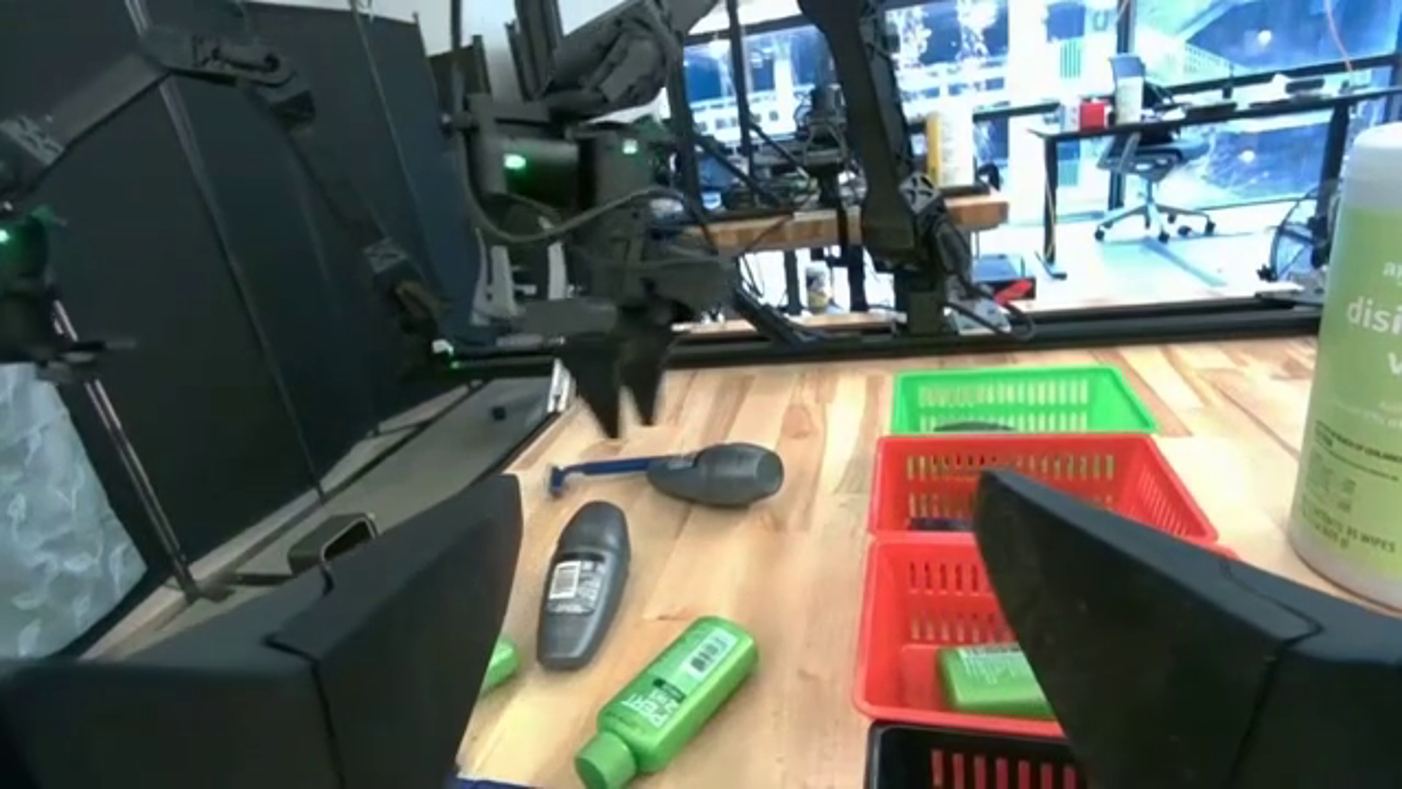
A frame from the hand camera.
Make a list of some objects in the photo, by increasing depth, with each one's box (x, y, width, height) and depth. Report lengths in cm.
green bottle: [576, 618, 182, 171], 31.1 cm
disinfecting wipes canister: [1290, 125, 112, 482], 33.8 cm
red plastic basket: [854, 535, 208, 204], 34.6 cm
dark gray bottle: [537, 502, 94, 169], 39.9 cm
red plastic basket: [867, 434, 351, 110], 40.8 cm
dark gray bottle: [646, 443, 138, 63], 49.0 cm
green plastic basket: [892, 366, 265, 68], 51.9 cm
office chair: [1095, 55, 121, 188], 399.3 cm

